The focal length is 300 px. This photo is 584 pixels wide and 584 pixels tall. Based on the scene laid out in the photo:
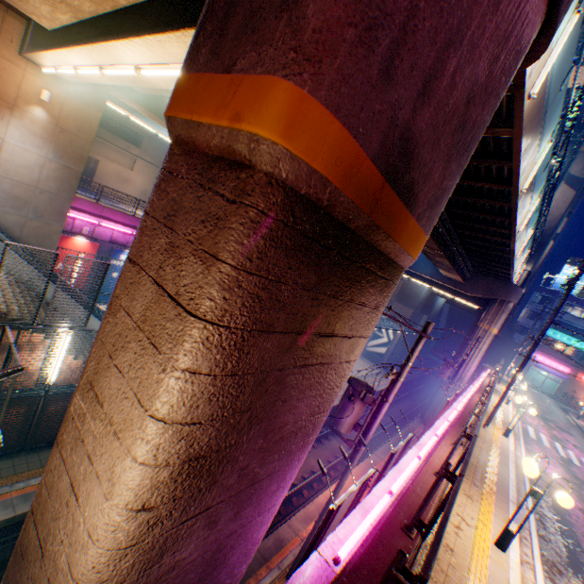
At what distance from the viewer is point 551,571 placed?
24.8ft

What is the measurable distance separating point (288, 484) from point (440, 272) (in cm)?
2940

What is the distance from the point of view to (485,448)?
12.9 meters

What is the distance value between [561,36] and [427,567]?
994cm

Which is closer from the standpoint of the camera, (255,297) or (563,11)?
(255,297)

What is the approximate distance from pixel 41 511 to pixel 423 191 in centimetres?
494

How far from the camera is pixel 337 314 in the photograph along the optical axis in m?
3.14

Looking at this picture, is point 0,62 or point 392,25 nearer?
point 392,25

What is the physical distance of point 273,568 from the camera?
1054 centimetres

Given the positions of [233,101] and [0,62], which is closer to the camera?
[233,101]

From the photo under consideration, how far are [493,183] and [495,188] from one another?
0.21 m

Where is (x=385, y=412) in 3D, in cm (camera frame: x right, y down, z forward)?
(961, 1241, 3133)

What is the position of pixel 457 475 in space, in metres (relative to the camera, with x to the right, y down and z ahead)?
(2.43, 2.71, 4.51)

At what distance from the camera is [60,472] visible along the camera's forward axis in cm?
277

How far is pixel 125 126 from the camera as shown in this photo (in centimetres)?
3651

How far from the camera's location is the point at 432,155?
2.97 m

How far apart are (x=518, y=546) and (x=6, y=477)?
14582 mm

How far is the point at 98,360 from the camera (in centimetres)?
266

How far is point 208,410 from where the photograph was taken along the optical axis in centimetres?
230

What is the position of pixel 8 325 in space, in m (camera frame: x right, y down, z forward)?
(-7.94, 0.95, 8.36)

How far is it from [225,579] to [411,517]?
9.53 ft

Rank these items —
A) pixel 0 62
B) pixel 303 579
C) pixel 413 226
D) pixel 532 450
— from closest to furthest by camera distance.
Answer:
pixel 413 226 < pixel 303 579 < pixel 0 62 < pixel 532 450

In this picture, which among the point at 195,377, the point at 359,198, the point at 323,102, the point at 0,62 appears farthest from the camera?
the point at 0,62
